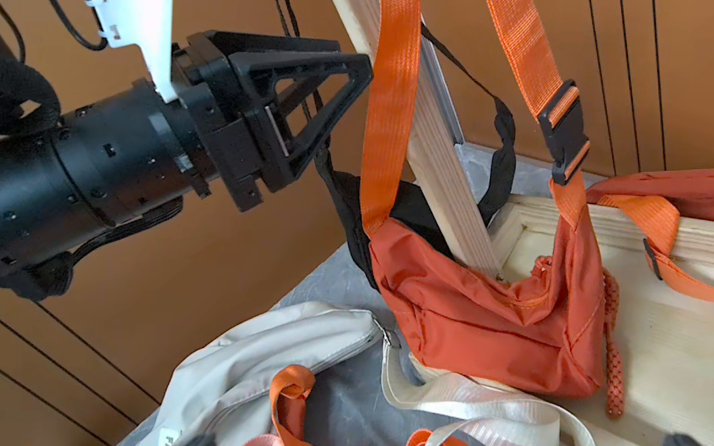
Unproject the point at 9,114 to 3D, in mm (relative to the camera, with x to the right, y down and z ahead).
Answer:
(-145, -44, 223)

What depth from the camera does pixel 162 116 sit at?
0.24 metres

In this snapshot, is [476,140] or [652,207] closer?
[652,207]

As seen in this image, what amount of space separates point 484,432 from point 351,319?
9.29 inches

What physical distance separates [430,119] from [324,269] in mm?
389

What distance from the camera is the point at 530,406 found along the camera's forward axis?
33.2 centimetres

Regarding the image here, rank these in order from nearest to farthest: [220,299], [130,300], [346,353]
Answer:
1. [346,353]
2. [130,300]
3. [220,299]

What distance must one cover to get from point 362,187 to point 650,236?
29.2 centimetres

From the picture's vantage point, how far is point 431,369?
458mm

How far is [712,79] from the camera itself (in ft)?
1.35

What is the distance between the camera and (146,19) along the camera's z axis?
23.0 cm

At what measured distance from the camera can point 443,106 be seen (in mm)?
820

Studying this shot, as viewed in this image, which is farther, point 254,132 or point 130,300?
point 130,300

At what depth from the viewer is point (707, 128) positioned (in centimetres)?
44.7

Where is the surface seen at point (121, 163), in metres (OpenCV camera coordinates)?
(-0.107, -0.027, 0.238)

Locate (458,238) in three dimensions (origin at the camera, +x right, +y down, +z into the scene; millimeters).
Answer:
(104, 14, 449)

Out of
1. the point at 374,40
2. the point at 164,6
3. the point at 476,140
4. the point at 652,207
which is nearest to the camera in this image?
the point at 164,6

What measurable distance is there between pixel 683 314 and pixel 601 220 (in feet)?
0.40

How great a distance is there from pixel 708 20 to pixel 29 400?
87.6 cm

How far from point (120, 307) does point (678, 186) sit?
71.5 cm

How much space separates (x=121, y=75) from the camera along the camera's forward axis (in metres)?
0.60

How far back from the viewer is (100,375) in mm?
690

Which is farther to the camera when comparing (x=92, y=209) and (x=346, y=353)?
(x=346, y=353)
